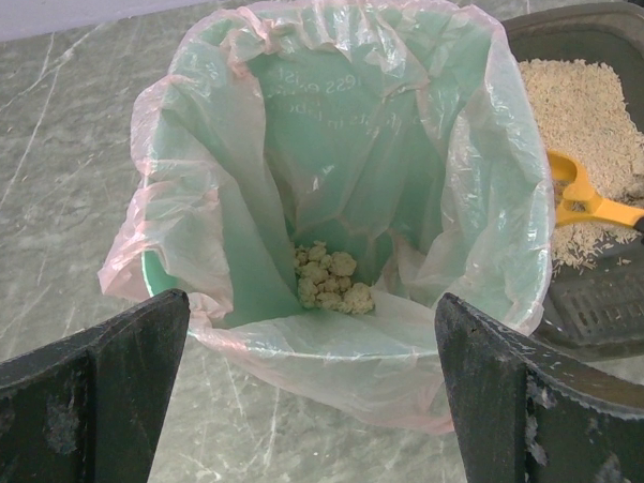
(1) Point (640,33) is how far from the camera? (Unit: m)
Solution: 0.501 meters
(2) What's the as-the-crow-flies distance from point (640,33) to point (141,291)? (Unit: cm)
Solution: 57.5 centimeters
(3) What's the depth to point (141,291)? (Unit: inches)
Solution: 9.4 inches
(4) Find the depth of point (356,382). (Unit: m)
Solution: 0.225 meters
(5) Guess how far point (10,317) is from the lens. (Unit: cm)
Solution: 49.3 centimeters
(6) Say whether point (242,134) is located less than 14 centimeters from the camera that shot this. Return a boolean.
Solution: False
